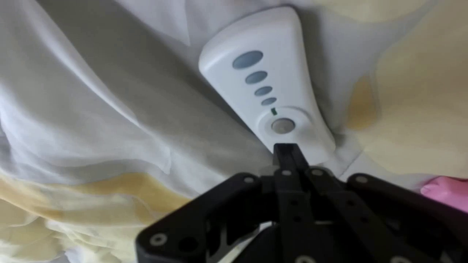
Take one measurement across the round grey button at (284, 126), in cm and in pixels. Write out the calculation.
Physical span ≈ 1.5 cm
Endpoints: (271, 126), (294, 126)
Apparent span = 294 - 271 = 23 px
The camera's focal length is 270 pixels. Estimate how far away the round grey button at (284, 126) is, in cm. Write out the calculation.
Depth = focal length · physical span / apparent span = 270 · 1.5 / 23 = 17.6 cm
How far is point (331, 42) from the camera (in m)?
0.153
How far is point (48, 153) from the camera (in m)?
0.162
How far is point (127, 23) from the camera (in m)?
0.152
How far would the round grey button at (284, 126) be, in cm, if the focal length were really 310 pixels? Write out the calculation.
Depth = focal length · physical span / apparent span = 310 · 1.5 / 23 = 20.2 cm
